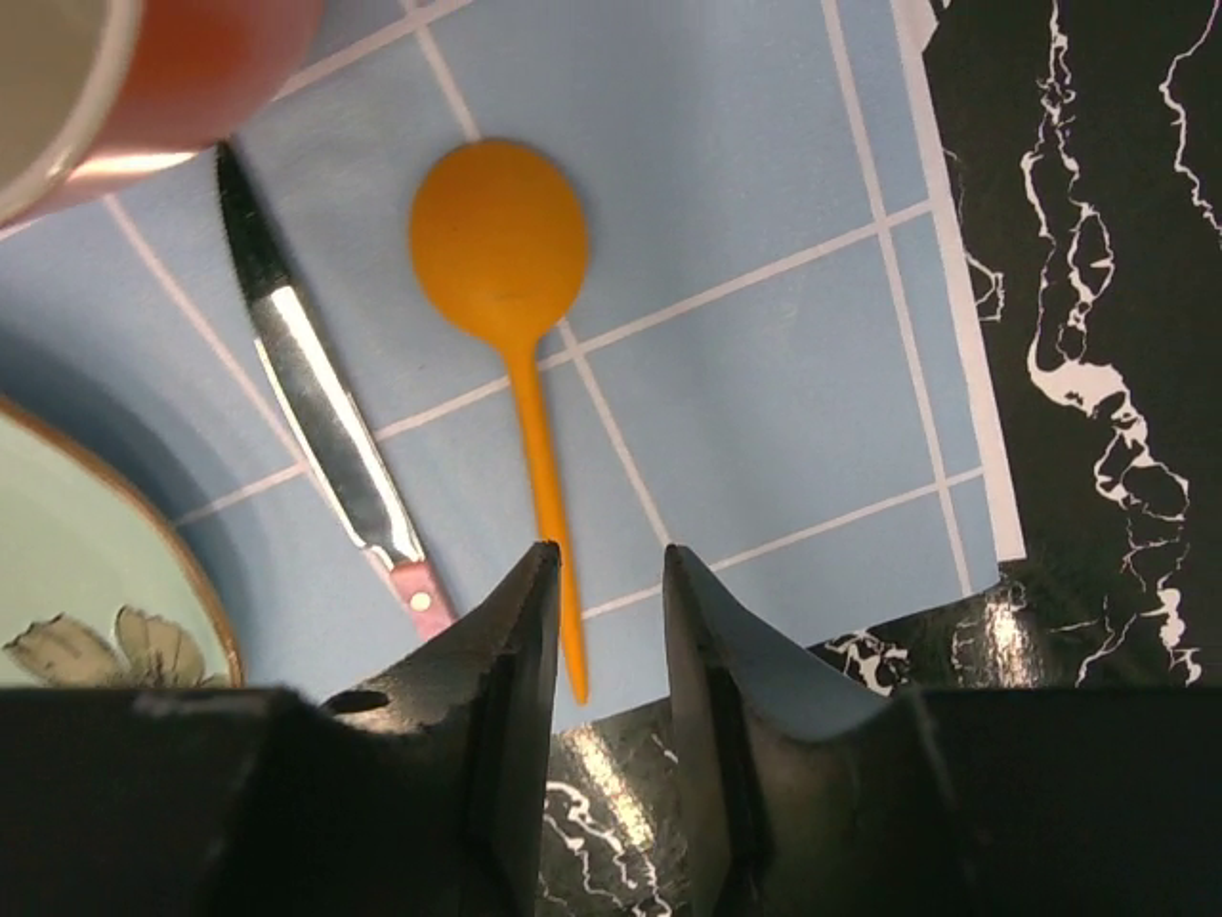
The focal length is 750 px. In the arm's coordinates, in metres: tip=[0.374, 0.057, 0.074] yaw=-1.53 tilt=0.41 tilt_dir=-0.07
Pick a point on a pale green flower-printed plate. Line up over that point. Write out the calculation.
Pale green flower-printed plate: at (107, 606)
Spot straight below the gripper: (600, 431)
Error right in the image ≈ -0.146 m
Error up in the image ≈ -0.047 m
Image right, in the arm's axes = (cos(yaw), sin(yaw)) = (cos(-1.53), sin(-1.53)) = (0.041, -0.999)
Image up, in the arm's axes = (-sin(yaw), cos(yaw)) = (0.999, 0.041)
Move = error right × image right + error up × image up = -0.146 × (0.041, -0.999) + (-0.047) × (0.999, 0.041) = (-0.053, 0.144) m
New position = tip + move = (0.374, 0.057) + (-0.053, 0.144) = (0.321, 0.201) m
Length of the move = √((-0.053)² + 0.144²) = 0.153 m
Lined up already (within 0.02 m)? 0.153 ≥ 0.02, so no
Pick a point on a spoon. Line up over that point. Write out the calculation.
Spoon: at (499, 243)
Spot straight below the gripper: (600, 431)
Error right in the image ≈ -0.023 m
Error up in the image ≈ 0.054 m
Image right, in the arm's axes = (cos(yaw), sin(yaw)) = (cos(-1.53), sin(-1.53)) = (0.041, -0.999)
Image up, in the arm's axes = (-sin(yaw), cos(yaw)) = (0.999, 0.041)
Move = error right × image right + error up × image up = -0.023 × (0.041, -0.999) + 0.054 × (0.999, 0.041) = (0.053, 0.025) m
New position = tip + move = (0.374, 0.057) + (0.053, 0.025) = (0.427, 0.082) m
Length of the move = √(0.053² + 0.025²) = 0.059 m
Lined up already (within 0.02 m)? 0.059 ≥ 0.02, so no
